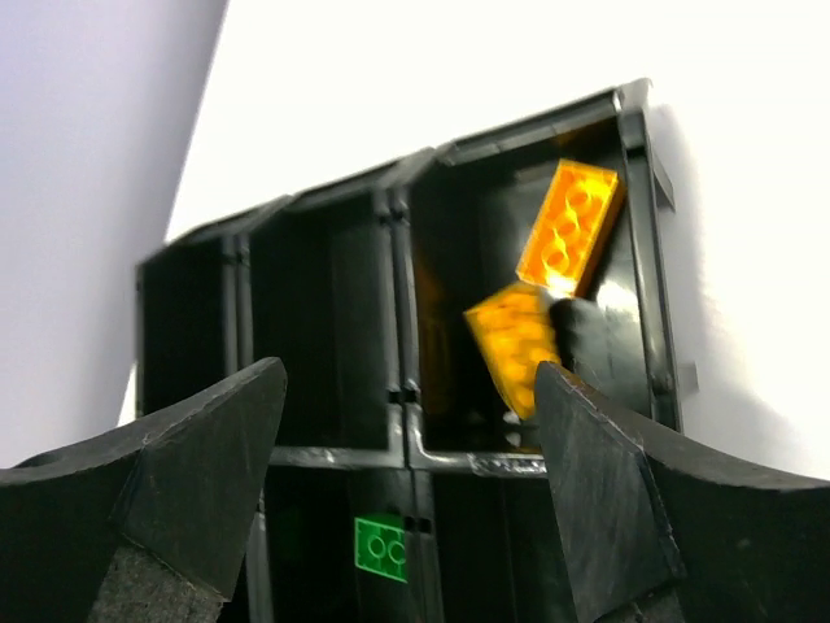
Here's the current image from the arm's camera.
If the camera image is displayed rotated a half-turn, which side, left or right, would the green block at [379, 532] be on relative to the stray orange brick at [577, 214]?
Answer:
Right
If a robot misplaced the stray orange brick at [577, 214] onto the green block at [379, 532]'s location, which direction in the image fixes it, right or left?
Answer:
Right
